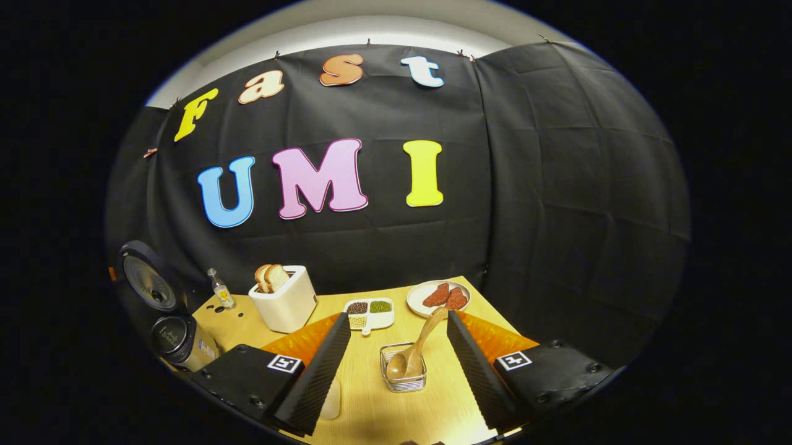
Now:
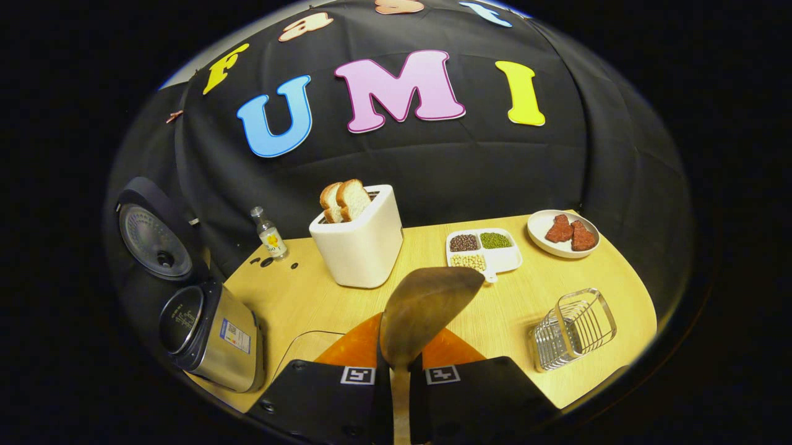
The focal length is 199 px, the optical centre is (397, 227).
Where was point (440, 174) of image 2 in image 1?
[346, 253]
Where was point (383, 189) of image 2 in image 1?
[299, 269]
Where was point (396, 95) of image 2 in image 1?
[315, 188]
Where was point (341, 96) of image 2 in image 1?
[275, 183]
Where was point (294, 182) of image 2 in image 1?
[239, 250]
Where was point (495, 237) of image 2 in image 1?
[381, 304]
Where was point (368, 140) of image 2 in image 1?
[294, 225]
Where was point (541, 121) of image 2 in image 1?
[438, 200]
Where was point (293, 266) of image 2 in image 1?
[240, 314]
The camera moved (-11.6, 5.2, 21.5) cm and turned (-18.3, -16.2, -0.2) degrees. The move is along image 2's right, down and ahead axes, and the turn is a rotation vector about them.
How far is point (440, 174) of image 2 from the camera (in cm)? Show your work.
Match in image 1: (346, 253)
Lens distortion: too large to triangulate
Depth by eye ~ 61.8 cm
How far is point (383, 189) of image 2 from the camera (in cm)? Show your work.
Match in image 1: (299, 269)
Lens distortion: too large to triangulate
Depth by eye ~ 46.3 cm
